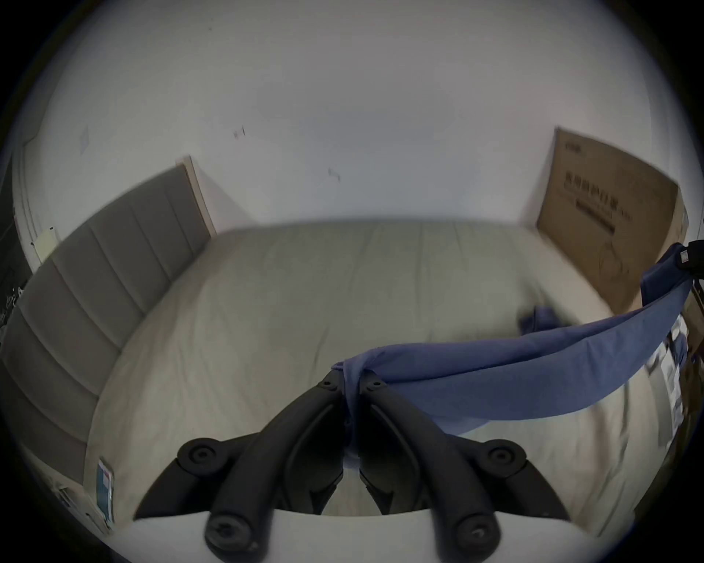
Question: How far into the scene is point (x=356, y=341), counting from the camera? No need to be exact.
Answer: 343 mm

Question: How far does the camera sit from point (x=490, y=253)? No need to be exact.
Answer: 520 mm

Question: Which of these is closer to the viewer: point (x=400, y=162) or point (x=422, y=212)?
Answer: point (x=400, y=162)

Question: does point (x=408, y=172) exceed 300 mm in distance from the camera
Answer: yes

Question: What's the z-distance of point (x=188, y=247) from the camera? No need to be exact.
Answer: 648 mm

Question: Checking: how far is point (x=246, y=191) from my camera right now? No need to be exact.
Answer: 713 mm

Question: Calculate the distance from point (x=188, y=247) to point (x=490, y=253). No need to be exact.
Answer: 1054 mm

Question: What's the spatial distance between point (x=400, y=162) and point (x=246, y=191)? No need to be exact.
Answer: 596 mm

